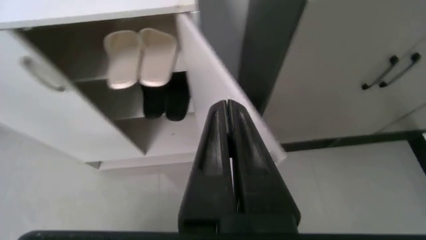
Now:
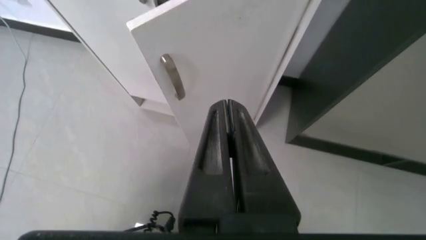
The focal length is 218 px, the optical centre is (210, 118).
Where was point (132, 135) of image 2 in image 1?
[96, 200]
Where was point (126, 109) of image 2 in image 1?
[84, 175]
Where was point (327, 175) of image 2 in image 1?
[286, 174]
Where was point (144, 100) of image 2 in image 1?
[101, 162]
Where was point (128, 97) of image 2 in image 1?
[83, 165]
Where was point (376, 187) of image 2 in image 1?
[329, 170]
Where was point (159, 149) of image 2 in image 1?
[128, 205]
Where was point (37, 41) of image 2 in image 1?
out of view
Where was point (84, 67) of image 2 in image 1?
[28, 148]
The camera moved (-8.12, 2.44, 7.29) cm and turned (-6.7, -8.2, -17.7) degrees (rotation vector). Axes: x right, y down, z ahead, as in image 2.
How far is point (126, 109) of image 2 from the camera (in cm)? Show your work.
Match in image 1: (84, 175)
Lens distortion: small
Without the rotation = (84, 175) rotated by (6.7, 8.2, 17.7) degrees = (117, 113)
Disparity in x = 117 − 126 = -9 px, too small to triangulate
Depth ≈ 109.3 cm
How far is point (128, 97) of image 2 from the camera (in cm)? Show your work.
Match in image 1: (83, 165)
Lens distortion: small
Without the rotation = (83, 165) rotated by (6.7, 8.2, 17.7) degrees = (119, 104)
Disparity in x = 119 − 128 = -9 px, too small to triangulate
Depth ≈ 111.0 cm
